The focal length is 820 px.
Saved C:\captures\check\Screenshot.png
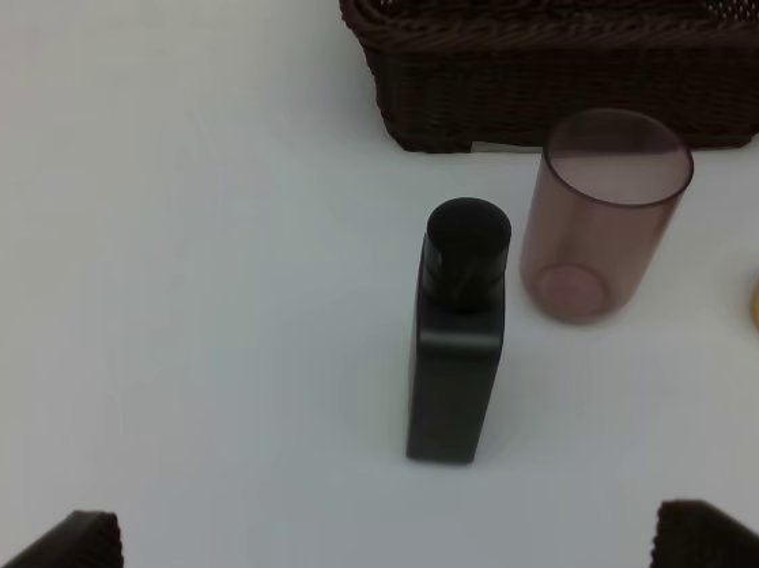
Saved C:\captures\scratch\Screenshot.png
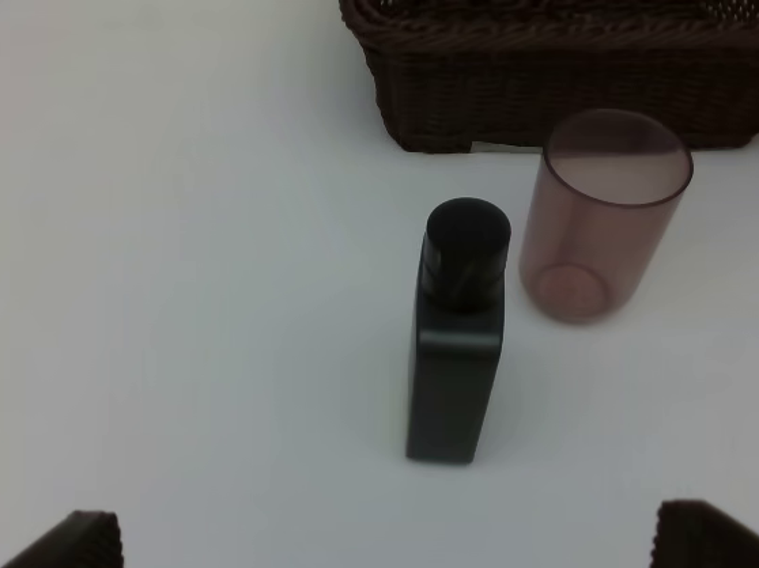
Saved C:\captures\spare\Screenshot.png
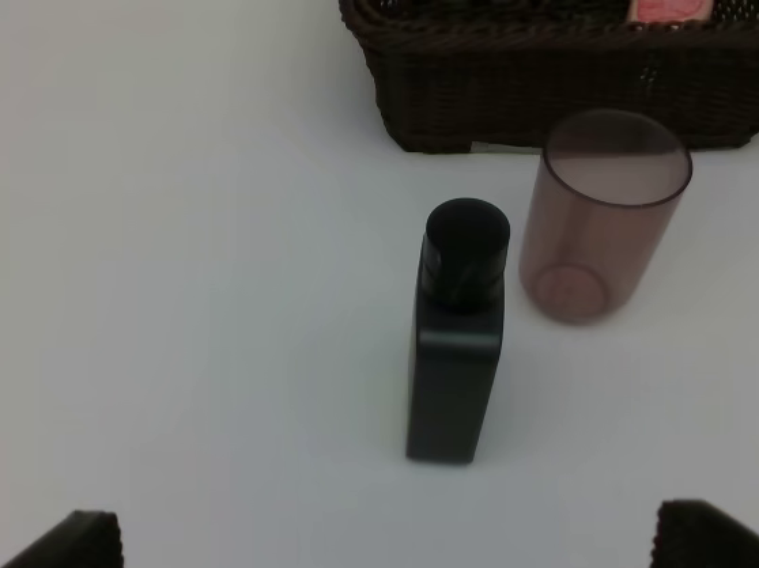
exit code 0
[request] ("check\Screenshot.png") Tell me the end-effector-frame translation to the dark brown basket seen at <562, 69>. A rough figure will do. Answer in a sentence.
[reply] Measured from the fingertips in the gripper frame, the dark brown basket seen at <562, 69> lies 10 cm right, 3 cm up and 36 cm forward.
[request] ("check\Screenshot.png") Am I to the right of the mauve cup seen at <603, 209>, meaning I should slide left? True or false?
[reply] False
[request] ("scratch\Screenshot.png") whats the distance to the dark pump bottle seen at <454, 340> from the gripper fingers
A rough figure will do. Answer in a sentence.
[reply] The distance from the fingertips to the dark pump bottle seen at <454, 340> is 19 cm.
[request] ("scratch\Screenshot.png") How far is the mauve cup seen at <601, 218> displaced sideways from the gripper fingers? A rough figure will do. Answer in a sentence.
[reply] Seen from the wrist camera, the mauve cup seen at <601, 218> is offset from the fingertips by 10 cm right.
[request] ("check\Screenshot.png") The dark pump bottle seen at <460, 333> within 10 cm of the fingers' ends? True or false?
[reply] False
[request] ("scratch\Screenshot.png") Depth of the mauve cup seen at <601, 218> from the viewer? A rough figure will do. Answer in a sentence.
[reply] The range from the camera to the mauve cup seen at <601, 218> is 37 cm.
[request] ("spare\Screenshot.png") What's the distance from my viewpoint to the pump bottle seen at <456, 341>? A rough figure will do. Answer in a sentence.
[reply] Along the camera's viewing axis, the pump bottle seen at <456, 341> is 31 cm out.
